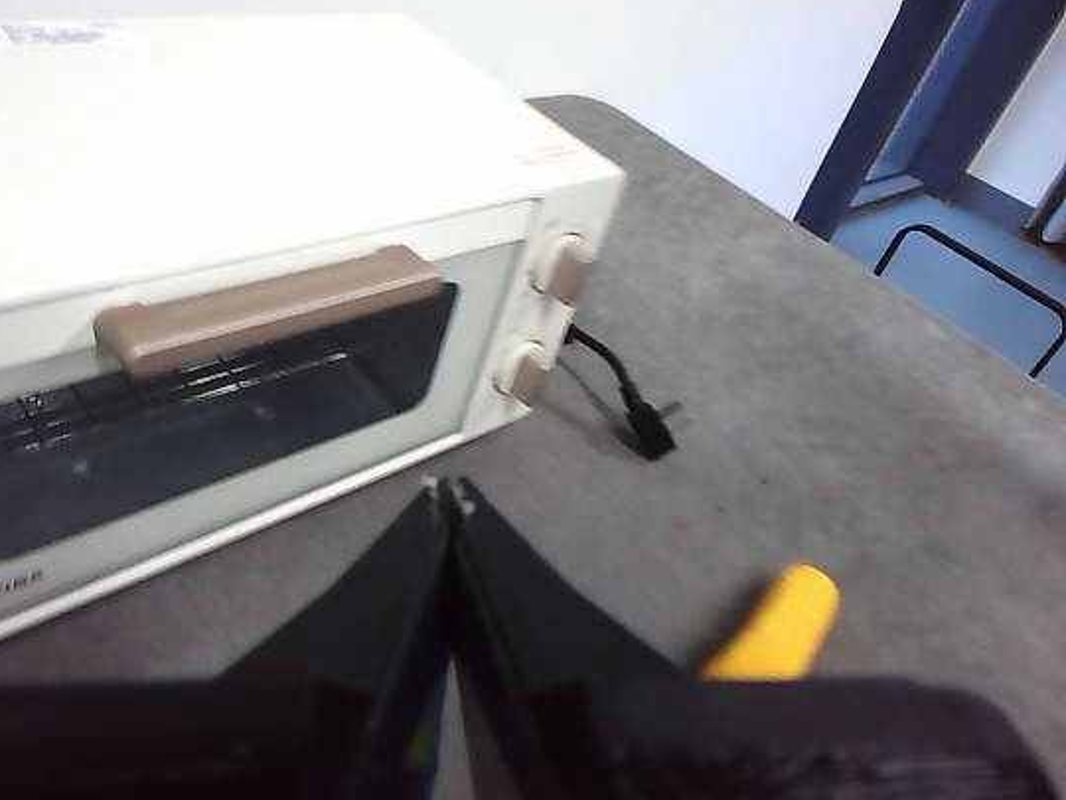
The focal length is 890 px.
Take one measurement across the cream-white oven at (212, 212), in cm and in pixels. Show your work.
Physical span ≈ 27.3 cm
Opposite edges: (209, 20), (218, 546)
Apparent span = √((218 - 209)² + (546 - 20)²) = 526 px
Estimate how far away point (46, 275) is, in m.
0.297
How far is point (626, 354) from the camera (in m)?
0.693
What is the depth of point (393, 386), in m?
0.463
